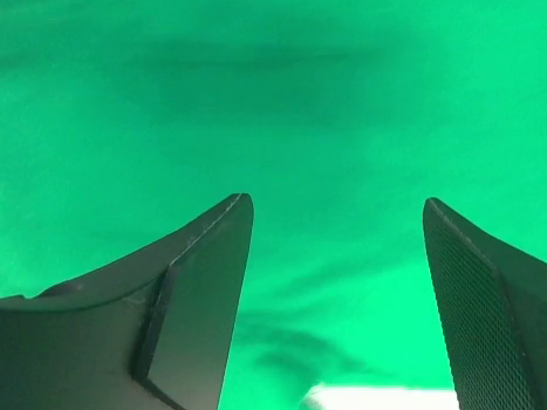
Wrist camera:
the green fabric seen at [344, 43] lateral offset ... 4 millimetres right.
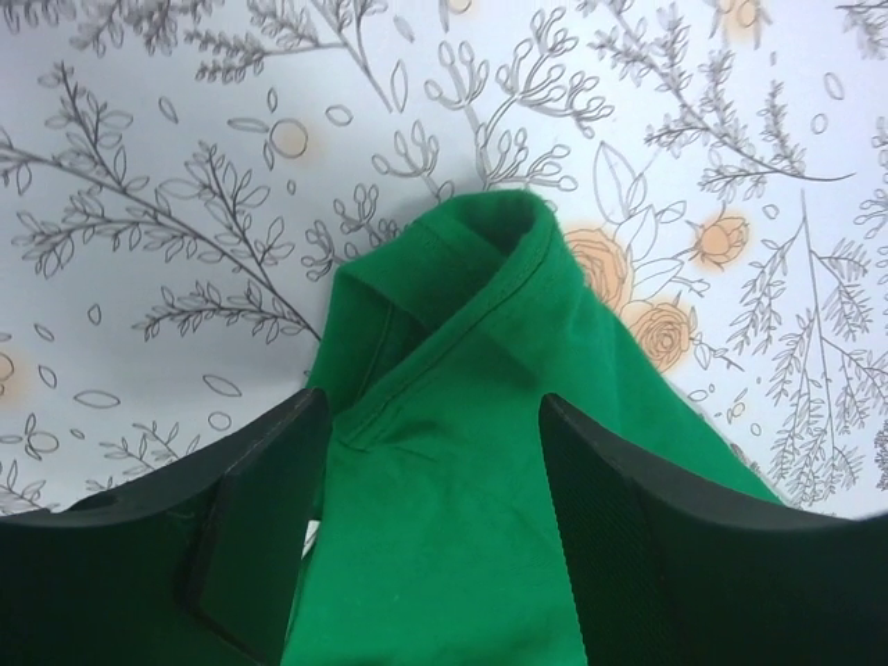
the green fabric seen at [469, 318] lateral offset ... 11 millimetres right.
